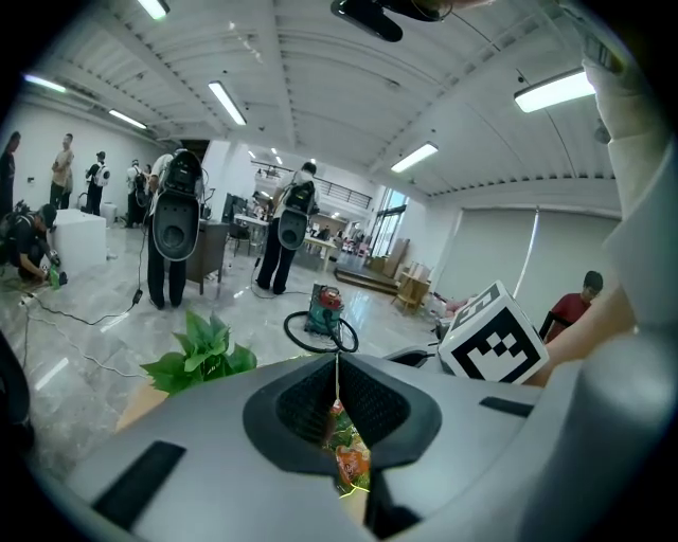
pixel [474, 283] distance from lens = 2.54 meters
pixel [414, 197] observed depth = 3.83 meters
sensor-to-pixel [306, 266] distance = 4.03 meters
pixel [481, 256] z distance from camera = 2.47 meters
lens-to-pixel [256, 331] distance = 1.30 meters
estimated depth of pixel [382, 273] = 5.03 meters
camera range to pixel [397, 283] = 4.34 meters
